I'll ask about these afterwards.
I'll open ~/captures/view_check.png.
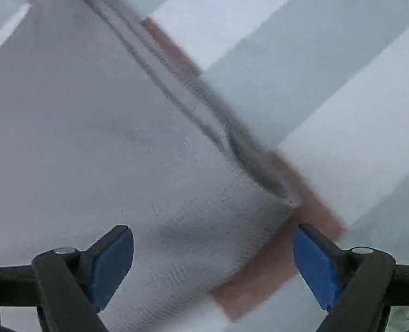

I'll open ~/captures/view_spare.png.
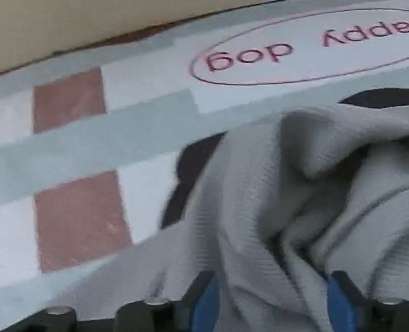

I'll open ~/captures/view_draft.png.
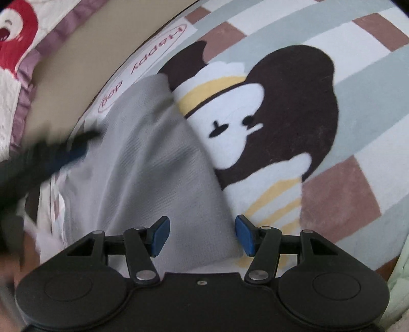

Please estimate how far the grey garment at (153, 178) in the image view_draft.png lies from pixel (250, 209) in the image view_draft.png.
9.8 centimetres
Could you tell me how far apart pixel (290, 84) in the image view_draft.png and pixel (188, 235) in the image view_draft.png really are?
17.7 centimetres
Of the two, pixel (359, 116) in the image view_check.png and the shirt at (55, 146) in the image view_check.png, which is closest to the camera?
Pixel (359, 116) in the image view_check.png
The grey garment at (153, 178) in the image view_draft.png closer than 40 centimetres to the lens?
Yep
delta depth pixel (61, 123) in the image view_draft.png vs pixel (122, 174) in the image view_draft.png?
26.4 centimetres
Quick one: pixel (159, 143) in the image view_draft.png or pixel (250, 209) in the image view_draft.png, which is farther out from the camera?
Pixel (159, 143) in the image view_draft.png
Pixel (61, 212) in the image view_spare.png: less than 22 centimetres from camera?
Nope
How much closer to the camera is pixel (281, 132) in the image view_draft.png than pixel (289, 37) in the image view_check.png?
5.2 centimetres
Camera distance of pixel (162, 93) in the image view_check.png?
22.7 centimetres
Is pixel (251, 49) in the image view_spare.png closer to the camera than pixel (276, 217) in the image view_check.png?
Nope
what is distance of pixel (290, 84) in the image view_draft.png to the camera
15.8 centimetres
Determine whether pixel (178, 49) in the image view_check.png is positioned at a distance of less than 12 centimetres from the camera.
Nope
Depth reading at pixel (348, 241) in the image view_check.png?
16.9 centimetres
